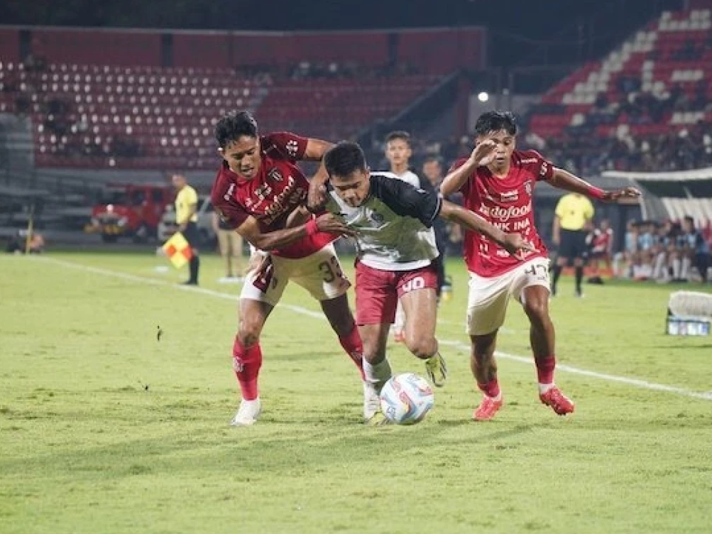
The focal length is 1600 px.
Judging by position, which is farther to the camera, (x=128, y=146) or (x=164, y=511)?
(x=128, y=146)

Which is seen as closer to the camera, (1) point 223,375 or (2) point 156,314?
(1) point 223,375

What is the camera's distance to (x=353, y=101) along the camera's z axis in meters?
61.6

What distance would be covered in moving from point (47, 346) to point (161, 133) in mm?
44263

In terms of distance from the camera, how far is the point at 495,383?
11281mm

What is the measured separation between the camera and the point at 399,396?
404 inches

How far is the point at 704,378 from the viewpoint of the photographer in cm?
1421

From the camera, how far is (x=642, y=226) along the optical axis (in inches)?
1415

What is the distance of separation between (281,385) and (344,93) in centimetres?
4924

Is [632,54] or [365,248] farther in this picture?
[632,54]

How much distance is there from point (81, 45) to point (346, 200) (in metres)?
56.1

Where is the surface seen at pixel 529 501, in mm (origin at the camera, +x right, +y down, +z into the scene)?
(842, 1136, 7760)

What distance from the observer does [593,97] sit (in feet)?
176

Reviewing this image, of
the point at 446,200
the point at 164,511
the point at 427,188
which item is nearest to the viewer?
the point at 164,511

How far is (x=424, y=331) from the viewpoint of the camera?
10.4 m

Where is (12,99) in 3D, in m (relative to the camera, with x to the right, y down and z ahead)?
(-13.08, -6.39, 60.73)

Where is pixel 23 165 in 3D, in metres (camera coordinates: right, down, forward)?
(-12.19, -3.71, 58.55)

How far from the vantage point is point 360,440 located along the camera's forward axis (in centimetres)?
991

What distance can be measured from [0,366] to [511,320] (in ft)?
28.4

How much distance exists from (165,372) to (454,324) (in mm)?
6979

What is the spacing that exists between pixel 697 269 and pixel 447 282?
33.9ft

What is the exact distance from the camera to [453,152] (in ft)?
172

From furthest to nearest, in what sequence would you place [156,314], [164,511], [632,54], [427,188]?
[632,54] > [156,314] > [427,188] > [164,511]
